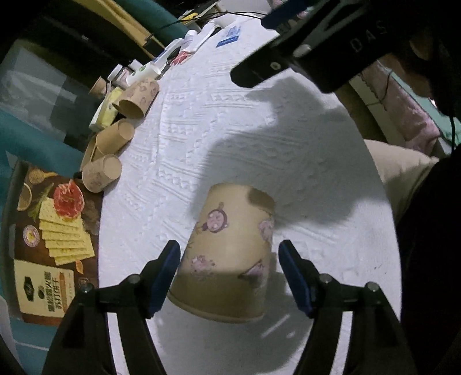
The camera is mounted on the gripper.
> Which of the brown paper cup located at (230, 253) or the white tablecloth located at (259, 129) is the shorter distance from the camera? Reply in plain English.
From the camera's viewpoint, the closer of the brown paper cup located at (230, 253) and the white tablecloth located at (259, 129) is the brown paper cup.
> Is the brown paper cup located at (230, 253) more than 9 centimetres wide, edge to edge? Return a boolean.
False
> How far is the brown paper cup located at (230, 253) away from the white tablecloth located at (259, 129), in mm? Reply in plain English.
Between the brown paper cup located at (230, 253) and the white tablecloth located at (259, 129), the distance is 139 millimetres.
